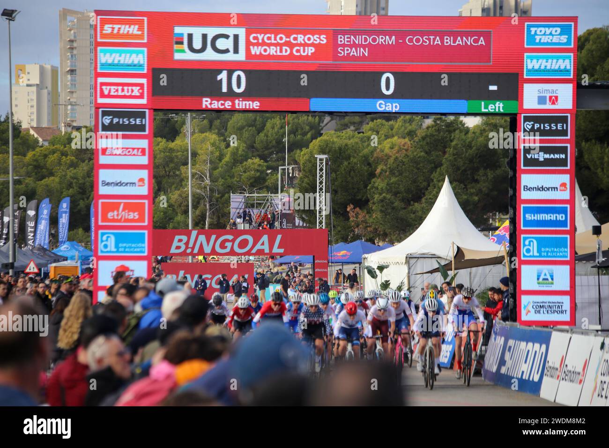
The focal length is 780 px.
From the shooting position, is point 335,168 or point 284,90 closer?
point 284,90

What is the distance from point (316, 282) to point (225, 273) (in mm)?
3097

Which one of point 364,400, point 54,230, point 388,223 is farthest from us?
point 54,230

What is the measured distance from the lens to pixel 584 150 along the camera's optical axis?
4272 cm

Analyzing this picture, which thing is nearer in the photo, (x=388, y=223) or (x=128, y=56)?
(x=128, y=56)

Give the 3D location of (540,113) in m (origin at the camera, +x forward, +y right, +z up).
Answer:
(14.80, 4.46, 2.10)

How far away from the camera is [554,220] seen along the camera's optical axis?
14656 mm

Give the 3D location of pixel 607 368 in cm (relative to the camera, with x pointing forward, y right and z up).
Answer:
(943, 366, -174)

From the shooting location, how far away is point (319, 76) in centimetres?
1462

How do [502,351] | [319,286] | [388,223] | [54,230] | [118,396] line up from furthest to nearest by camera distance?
[54,230] → [388,223] → [319,286] → [502,351] → [118,396]

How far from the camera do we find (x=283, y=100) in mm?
14625

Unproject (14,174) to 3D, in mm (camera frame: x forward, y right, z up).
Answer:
(66938, -24798, 4270)

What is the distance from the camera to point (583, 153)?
43062 millimetres

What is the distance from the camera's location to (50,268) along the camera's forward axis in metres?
31.2

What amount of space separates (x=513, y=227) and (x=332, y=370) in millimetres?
12743

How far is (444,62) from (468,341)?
5201 millimetres

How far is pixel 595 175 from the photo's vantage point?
1698 inches

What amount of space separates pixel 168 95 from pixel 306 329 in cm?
504

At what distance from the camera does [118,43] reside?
14.6m

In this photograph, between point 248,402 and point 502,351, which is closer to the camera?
point 248,402

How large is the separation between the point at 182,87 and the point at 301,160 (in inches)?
1938

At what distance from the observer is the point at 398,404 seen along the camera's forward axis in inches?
113

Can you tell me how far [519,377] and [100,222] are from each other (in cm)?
796
